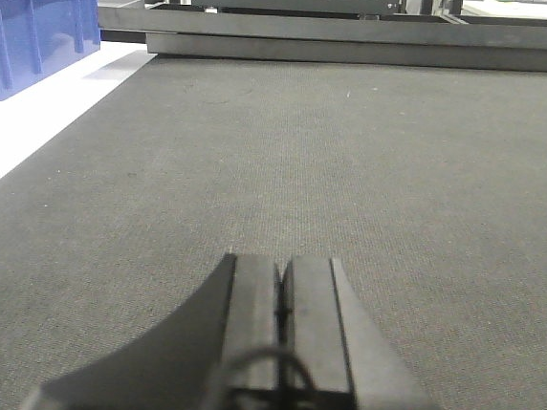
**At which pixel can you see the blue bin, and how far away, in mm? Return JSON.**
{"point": [29, 32], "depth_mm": 783}

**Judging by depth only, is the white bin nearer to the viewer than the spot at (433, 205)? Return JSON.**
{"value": null}

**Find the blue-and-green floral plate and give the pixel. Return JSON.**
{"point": null}

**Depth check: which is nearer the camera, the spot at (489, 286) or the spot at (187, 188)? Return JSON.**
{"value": "spot at (489, 286)"}

